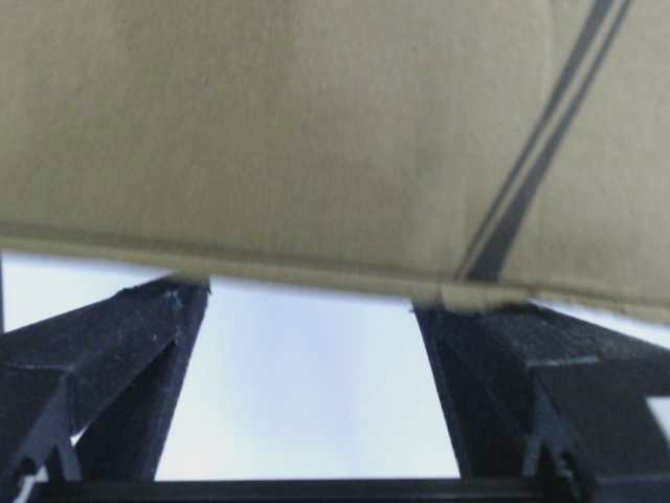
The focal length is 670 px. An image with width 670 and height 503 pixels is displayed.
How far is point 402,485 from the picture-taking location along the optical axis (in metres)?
0.083

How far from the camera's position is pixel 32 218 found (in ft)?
0.458

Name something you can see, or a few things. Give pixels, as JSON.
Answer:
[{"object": "box", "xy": [314, 126]}]

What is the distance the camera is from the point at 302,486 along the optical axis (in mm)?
83
